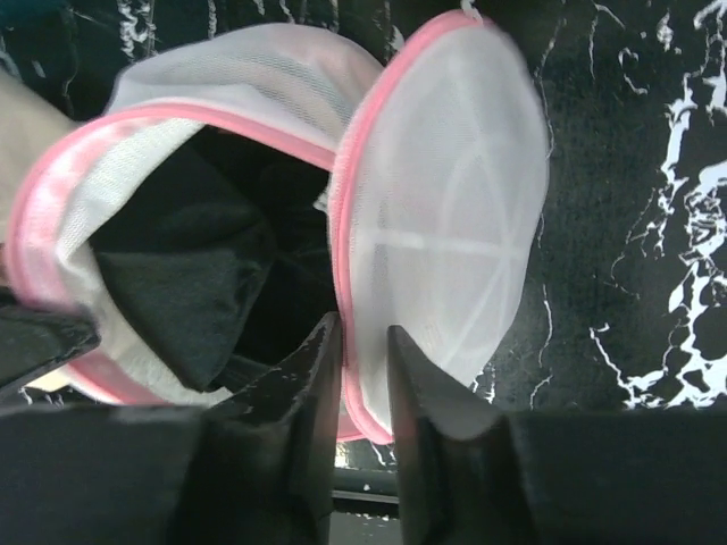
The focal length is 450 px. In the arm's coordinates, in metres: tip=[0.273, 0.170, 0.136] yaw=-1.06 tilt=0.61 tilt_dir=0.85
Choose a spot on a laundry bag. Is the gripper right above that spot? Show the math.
Laundry bag: pixel (336, 173)
Spot straight below the gripper: (362, 335)
Gap right in the image ~ -0.005 m
Gap up in the image ~ 0.053 m
Image right, in the arm's axes = (cos(yaw), sin(yaw)) = (cos(-1.06), sin(-1.06)) = (0.489, -0.872)
Image up, in the arm's axes = (-sin(yaw), cos(yaw)) = (0.872, 0.489)
Move = gap right * image right + gap up * image up = -0.005 * (0.489, -0.872) + 0.053 * (0.872, 0.489) = (0.044, 0.030) m
New position = tip + move = (0.273, 0.170) + (0.044, 0.030) = (0.317, 0.200) m
Distance to move = sqrt(0.044**2 + 0.030**2) = 0.053 m
Lined up (within 0.02 m)? 0.053 >= 0.02, so no
